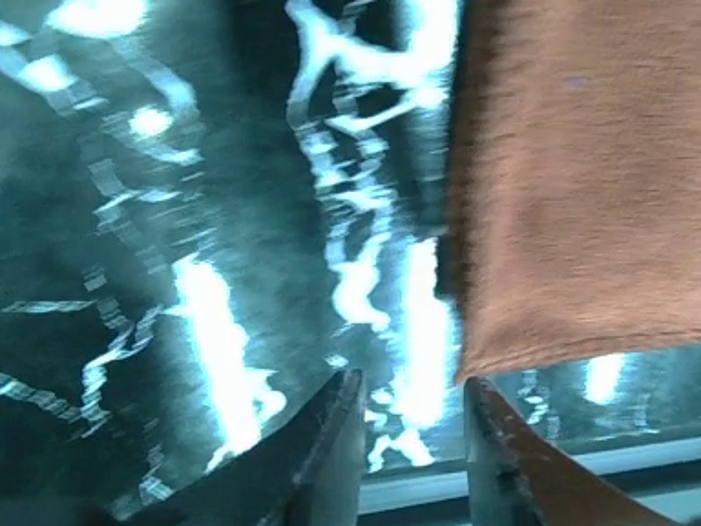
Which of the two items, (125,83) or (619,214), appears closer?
(125,83)

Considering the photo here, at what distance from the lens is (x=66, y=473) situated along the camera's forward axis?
0.650 feet

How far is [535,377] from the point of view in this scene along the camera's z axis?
0.19 metres

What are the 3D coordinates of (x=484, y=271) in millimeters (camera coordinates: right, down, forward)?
(31, 2, 164)

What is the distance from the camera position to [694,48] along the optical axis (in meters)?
0.13

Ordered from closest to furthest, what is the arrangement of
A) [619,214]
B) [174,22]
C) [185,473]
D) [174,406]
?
[174,22] → [619,214] → [174,406] → [185,473]

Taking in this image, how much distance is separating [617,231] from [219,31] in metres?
0.10

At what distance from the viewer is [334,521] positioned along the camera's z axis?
12.2 centimetres

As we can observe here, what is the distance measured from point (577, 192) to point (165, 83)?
0.282 feet

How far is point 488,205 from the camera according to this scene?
0.15 m

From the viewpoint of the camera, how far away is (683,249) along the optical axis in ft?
0.55

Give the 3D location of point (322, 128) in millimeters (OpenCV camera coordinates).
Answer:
(-5, -25, 136)

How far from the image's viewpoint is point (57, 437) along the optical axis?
7.37 inches

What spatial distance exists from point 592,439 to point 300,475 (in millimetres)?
154

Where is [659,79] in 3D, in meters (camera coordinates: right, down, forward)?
(0.061, -0.036, 0.136)

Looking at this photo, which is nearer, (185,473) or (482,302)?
(482,302)

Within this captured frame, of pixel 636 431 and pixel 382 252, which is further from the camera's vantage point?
pixel 636 431

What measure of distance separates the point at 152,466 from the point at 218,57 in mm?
122

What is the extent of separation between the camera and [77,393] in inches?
7.00

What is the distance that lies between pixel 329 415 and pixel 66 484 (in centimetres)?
11.8

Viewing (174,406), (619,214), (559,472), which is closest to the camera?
(559,472)

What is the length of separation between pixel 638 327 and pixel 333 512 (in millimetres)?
104

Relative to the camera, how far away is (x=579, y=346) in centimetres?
18.3
